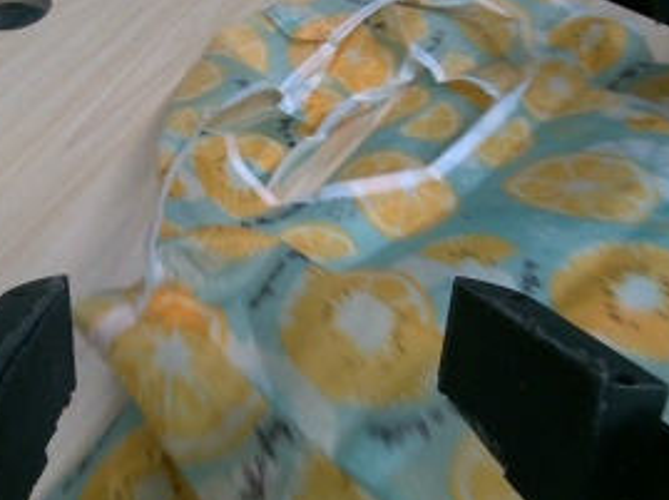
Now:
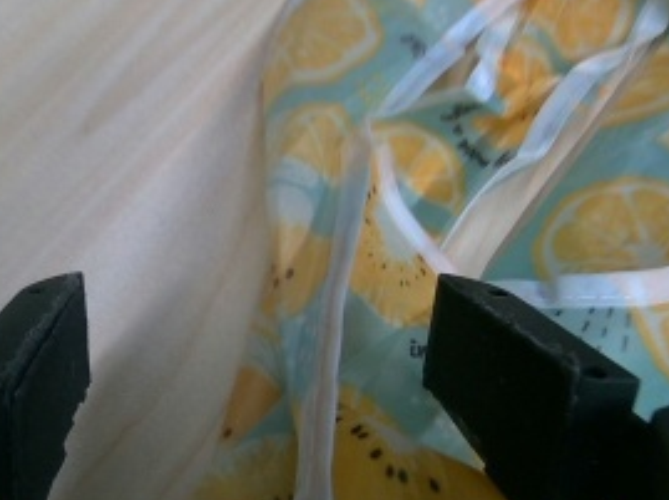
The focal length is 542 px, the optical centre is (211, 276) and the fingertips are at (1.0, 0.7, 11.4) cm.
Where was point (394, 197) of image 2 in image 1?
[238, 162]
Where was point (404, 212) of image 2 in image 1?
[244, 169]
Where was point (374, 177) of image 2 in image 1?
[224, 149]
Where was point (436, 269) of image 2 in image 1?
[263, 197]
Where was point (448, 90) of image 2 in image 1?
[266, 107]
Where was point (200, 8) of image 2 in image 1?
[133, 82]
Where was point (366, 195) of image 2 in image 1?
[220, 157]
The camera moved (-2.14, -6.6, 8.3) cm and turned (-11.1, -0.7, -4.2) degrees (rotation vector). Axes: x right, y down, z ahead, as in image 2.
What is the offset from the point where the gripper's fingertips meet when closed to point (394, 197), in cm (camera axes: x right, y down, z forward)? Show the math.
In image 1: (238, 162)
Lens distortion: small
Corrected for the turn = (238, 162) rotated by (11.1, 0.7, 4.2) degrees = (259, 49)
Shift in y = 49 − 197 = -148 px
Pixels from centre = 49 − 276 = -227 px
Depth = (focal length × move down − pixels from centre × move ahead) ÷ shift = (542 × (-6.6) − (-227) × 8.3) ÷ (-148) = (-3577.2 − (-1884.1)) ÷ (-148) = -1693.1 ÷ (-148) = 11.4 cm
Right of the camera = (x − centre x) × depth ÷ focal length = (394 − 211) × 11.4 ÷ 542 = 3.8 cm
Down from the camera = (y − centre y) × depth ÷ focal length = (197 − 276) × 11.4 ÷ 542 = -1.7 cm
Offset = (right, down, depth) − fingertips = (3.8, -1.7, 11.4) − (1.0, 0.7, 11.4) = (2.8, -2.4, 0.0) cm
Between the fingers? no
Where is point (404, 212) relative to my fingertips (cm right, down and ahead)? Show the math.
In image 1: (244, 169)
Lens distortion: small
Corrected for the turn = (244, 169) rotated by (11.1, 0.7, 4.2) degrees = (265, 57)
Shift in y = 57 − 212 = -155 px
Pixels from centre = 57 − 276 = -219 px
Depth = (focal length × move down − pixels from centre × move ahead) ÷ shift = (542 × (-6.6) − (-219) × 8.3) ÷ (-155) = (-3577.2 − (-1817.7)) ÷ (-155) = -1759.5 ÷ (-155) = 11.4 cm
Right of the camera = (x − centre x) × depth ÷ focal length = (404 − 211) × 11.4 ÷ 542 = 4.1 cm
Down from the camera = (y − centre y) × depth ÷ focal length = (212 − 276) × 11.4 ÷ 542 = -1.3 cm
Offset = (right, down, depth) − fingertips = (4.1, -1.3, 11.4) − (1.0, 0.7, 11.4) = (3.1, -2.0, 0.0) cm
Between the fingers? no
